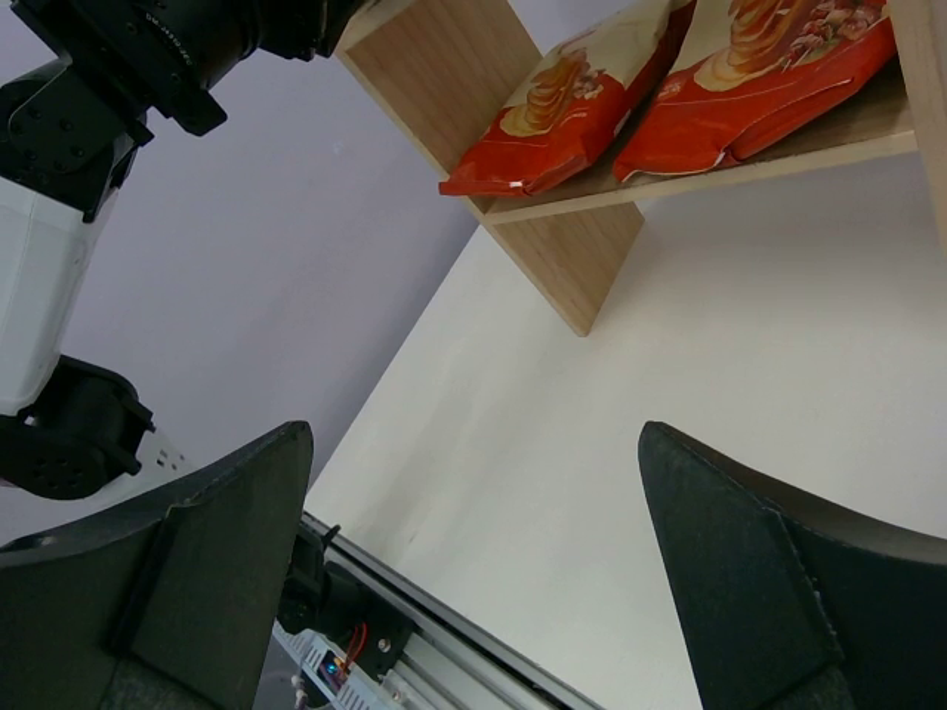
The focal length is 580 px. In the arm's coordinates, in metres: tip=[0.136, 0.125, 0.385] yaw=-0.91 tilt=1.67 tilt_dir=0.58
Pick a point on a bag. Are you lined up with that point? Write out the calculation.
Bag: at (787, 59)
Where the gripper would land, going straight down: below the picture
Offset right in the picture ~ 0.165 m
Offset up in the picture ~ 0.316 m
Picture right, in the arm's axes = (cos(yaw), sin(yaw)) = (cos(-0.91), sin(-0.91)) = (0.614, -0.790)
Picture up, in the arm's axes = (-sin(yaw), cos(yaw)) = (0.790, 0.614)
Move = offset right * picture right + offset up * picture up = 0.165 * (0.614, -0.790) + 0.316 * (0.790, 0.614) = (0.351, 0.064) m
Goal = tip + move = (0.136, 0.125) + (0.351, 0.064) = (0.487, 0.189) m
Distance to move = sqrt(0.351**2 + 0.064**2) = 0.357 m
Lined up (within 0.02 m)? 0.357 >= 0.02, so no
